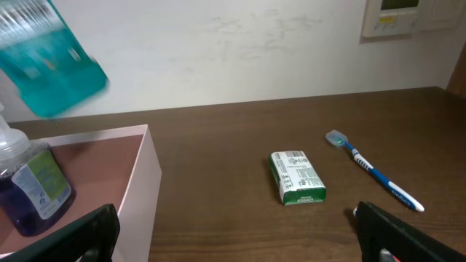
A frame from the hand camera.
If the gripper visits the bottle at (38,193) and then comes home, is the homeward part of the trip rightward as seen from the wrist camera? yes
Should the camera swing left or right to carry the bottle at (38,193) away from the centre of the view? right
